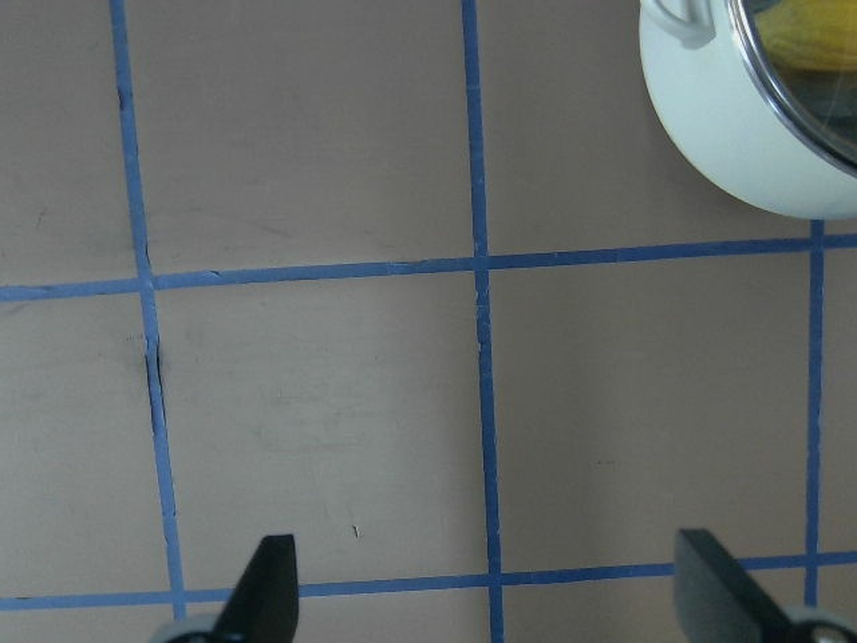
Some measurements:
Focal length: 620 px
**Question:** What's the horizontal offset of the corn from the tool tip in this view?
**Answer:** 195 mm to the right.

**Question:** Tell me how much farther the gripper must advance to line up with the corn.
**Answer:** 199 mm.

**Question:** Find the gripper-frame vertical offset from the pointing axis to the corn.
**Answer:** 197 mm up.

